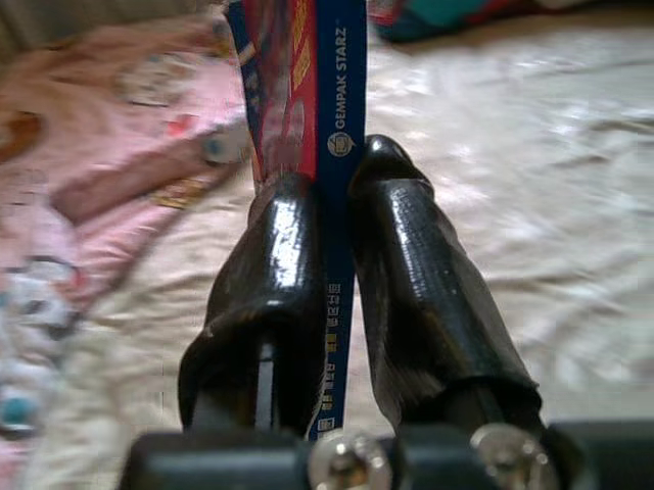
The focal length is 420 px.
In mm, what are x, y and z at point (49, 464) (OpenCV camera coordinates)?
(-265, 217, 394)

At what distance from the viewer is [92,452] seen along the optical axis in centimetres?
40.1

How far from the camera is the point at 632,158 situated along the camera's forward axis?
0.625m

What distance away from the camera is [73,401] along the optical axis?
438 mm

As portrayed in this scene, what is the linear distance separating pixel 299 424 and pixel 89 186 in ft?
2.089

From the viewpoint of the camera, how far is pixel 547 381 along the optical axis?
408 mm

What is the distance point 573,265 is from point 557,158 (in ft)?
0.741

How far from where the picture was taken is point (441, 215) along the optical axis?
0.230ft

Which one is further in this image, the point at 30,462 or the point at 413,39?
the point at 413,39

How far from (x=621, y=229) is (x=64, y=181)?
2.566ft

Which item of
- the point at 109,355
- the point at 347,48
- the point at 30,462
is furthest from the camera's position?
the point at 109,355

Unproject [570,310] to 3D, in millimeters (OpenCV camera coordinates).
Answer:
(285, 79, 458)

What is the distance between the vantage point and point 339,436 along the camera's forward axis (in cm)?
5.7

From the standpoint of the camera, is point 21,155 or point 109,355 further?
point 21,155

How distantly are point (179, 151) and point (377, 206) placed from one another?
0.637m

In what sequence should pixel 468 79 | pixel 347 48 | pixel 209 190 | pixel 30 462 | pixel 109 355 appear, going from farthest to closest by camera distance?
pixel 468 79 → pixel 209 190 → pixel 109 355 → pixel 30 462 → pixel 347 48

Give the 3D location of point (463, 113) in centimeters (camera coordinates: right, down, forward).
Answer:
(26.5, -24.1, 75.4)

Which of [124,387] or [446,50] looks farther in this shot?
[446,50]

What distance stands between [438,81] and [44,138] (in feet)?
2.630

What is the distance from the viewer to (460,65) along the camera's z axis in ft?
2.857

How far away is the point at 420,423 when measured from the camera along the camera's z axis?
7.6cm

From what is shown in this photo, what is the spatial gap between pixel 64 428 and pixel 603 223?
0.697m

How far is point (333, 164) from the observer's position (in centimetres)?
7.8
